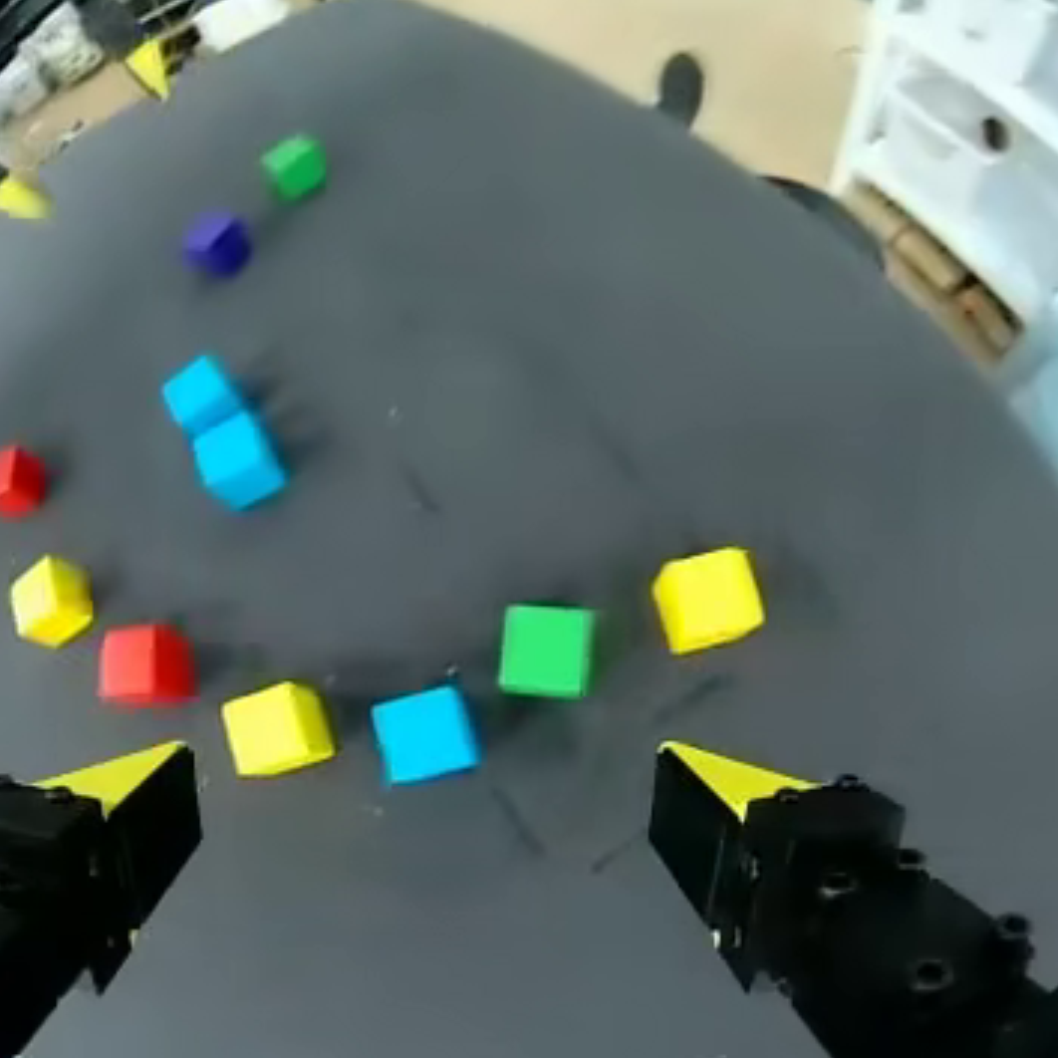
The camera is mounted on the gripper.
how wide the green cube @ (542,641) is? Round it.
3 cm or so.
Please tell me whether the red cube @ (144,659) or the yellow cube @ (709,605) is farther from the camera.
Probably the red cube.
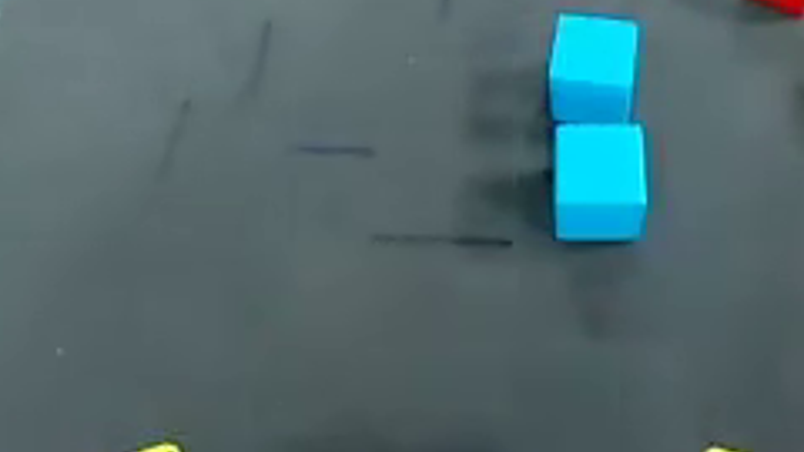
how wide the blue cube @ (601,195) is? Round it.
3 cm or so.
